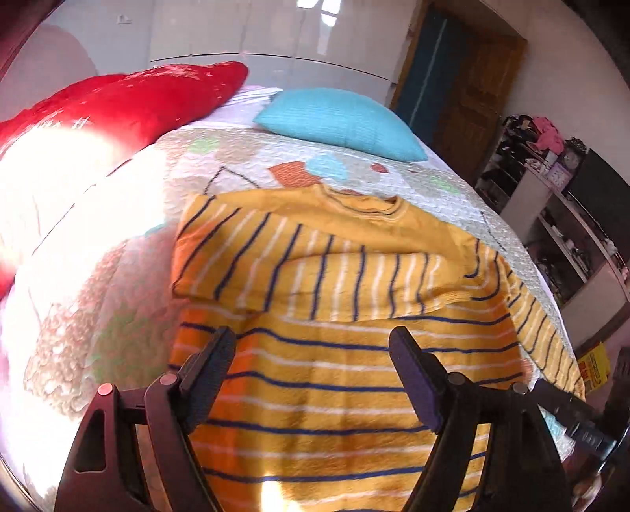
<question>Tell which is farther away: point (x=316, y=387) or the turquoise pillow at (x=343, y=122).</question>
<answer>the turquoise pillow at (x=343, y=122)</answer>
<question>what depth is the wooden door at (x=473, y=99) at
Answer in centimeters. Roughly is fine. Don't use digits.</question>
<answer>one hundred eighty-three centimetres</answer>
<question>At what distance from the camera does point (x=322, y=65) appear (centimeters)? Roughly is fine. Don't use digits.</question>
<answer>one hundred forty-five centimetres</answer>
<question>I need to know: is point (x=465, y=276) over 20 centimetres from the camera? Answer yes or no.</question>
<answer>yes</answer>
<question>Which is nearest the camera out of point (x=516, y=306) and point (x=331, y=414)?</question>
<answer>point (x=331, y=414)</answer>
